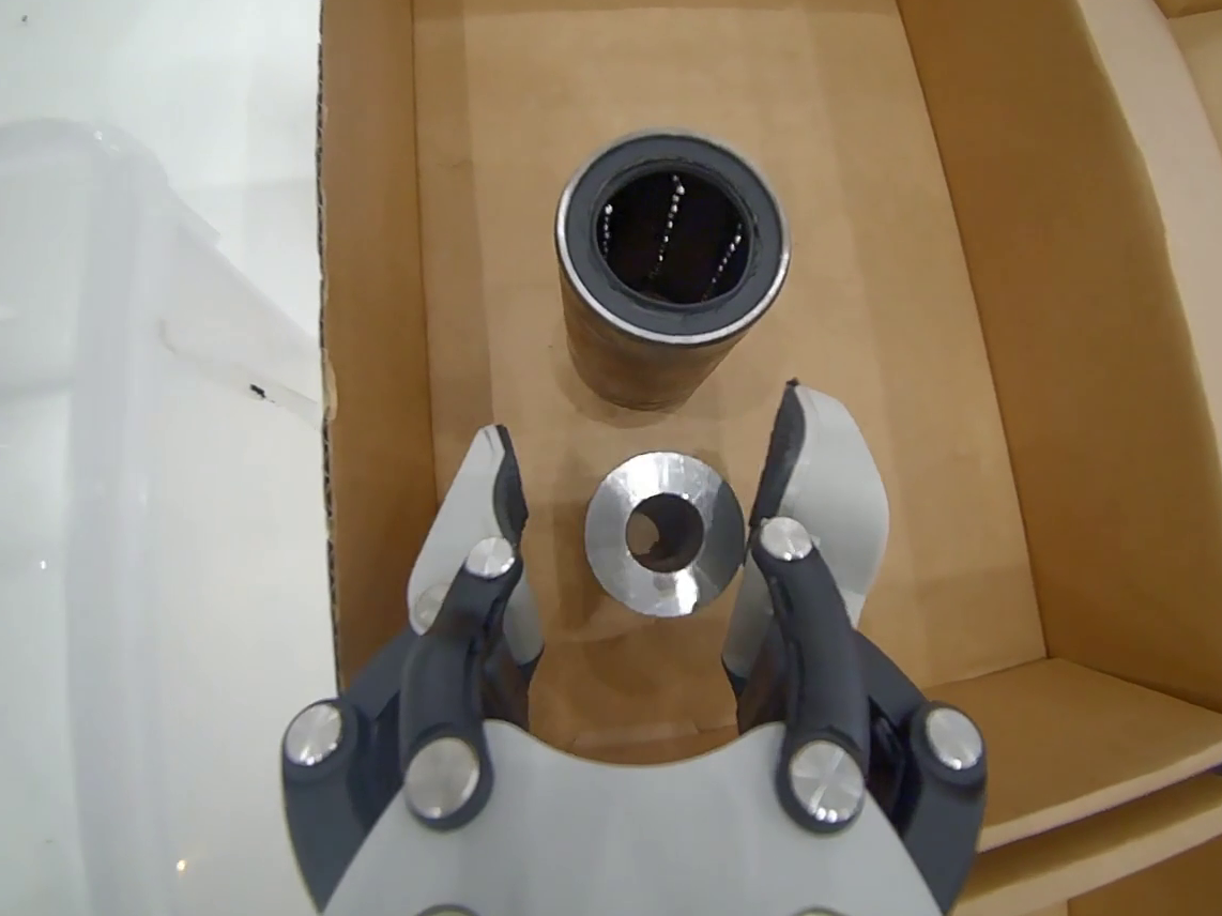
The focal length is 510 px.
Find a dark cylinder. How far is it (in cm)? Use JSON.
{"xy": [644, 363], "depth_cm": 11.7}
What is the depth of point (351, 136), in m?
0.124
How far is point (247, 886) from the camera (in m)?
0.141
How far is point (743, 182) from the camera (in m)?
0.111
